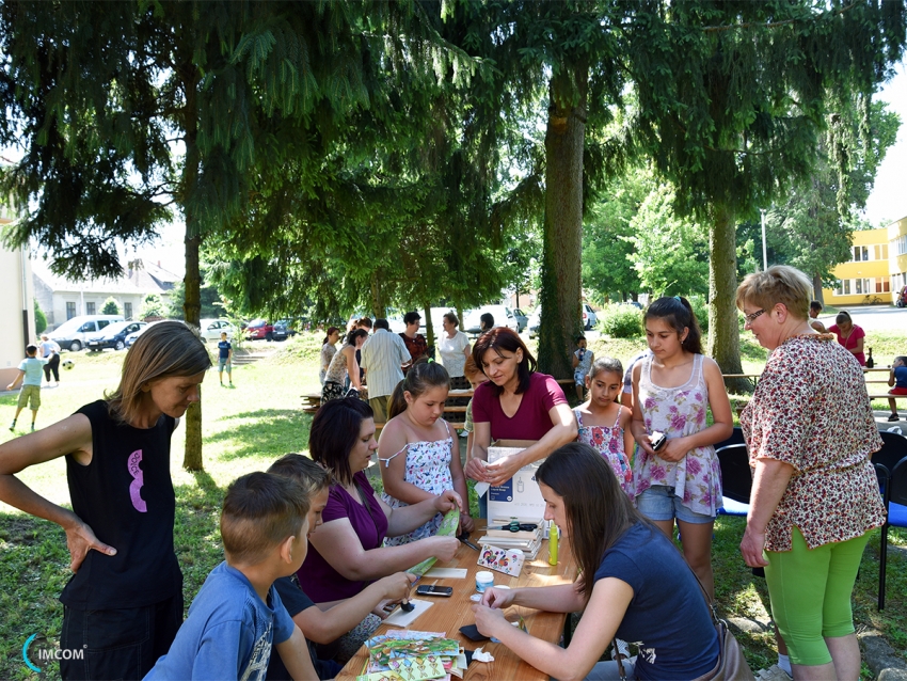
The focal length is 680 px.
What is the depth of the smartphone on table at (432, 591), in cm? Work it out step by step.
Opposite edges: (416, 589), (453, 592)
Actual size: about 13.6 cm
Size in pixels = sqrt((453 - 416)^2 + (592 - 589)^2) = 37 px
Distance = focal length * actual size / size in pixels = 680 * 13.6 / 37 = 249.9 cm
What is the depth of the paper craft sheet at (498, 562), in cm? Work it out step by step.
Opposite edges: (480, 551), (522, 565)
Actual size: about 18.0 cm
Size in pixels = sqrt((522 - 480)^2 + (565 - 551)^2) = 44 px
Distance = focal length * actual size / size in pixels = 680 * 18.0 / 44 = 278.2 cm
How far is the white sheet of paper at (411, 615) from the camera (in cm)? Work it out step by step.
Opposite edges: (382, 621), (432, 602)
Actual size: about 18.0 cm
Size in pixels = sqrt((432 - 382)^2 + (621 - 602)^2) = 53 px
Distance = focal length * actual size / size in pixels = 680 * 18.0 / 53 = 230.9 cm
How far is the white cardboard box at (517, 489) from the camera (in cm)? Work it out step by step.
Opposite edges: (520, 447), (520, 521)
Actual size: about 34.0 cm
Size in pixels = 521 - 447 = 74 px
Distance = focal length * actual size / size in pixels = 680 * 34.0 / 74 = 312.4 cm
